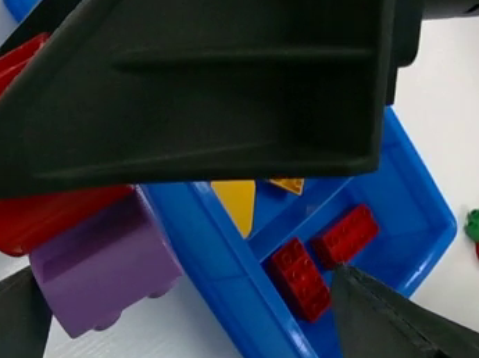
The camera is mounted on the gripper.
Question: Which direction must the red half-round lego at (17, 224) be moved, horizontally, to be centred in the photograph?
Answer: right

Question: Is it left or right that the purple lego at (113, 261) needs to move in order to be horizontally centred in the image?
Answer: right

